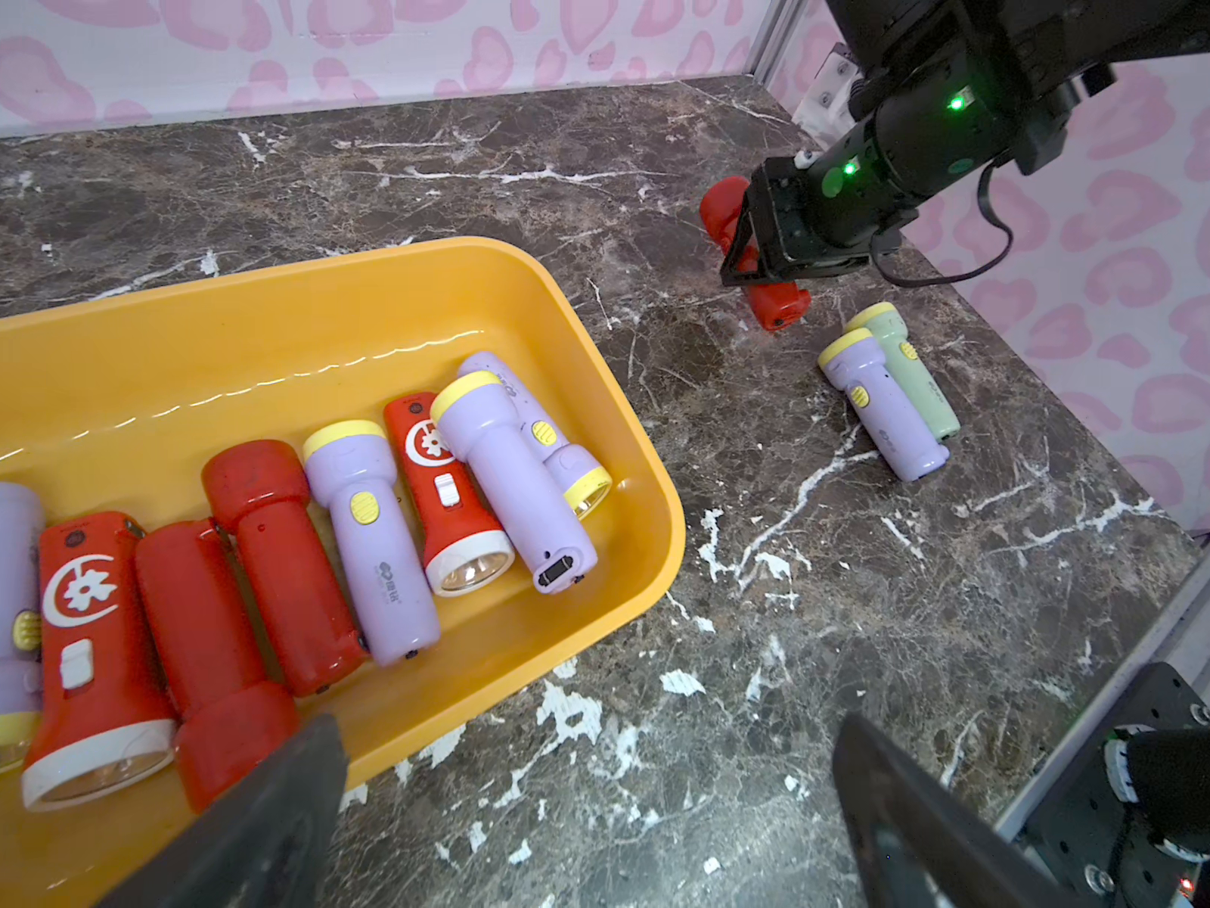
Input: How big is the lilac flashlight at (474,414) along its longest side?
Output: 0.121 metres
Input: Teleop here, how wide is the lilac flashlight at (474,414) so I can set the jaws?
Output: 0.034 metres
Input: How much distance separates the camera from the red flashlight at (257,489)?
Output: 0.254 metres
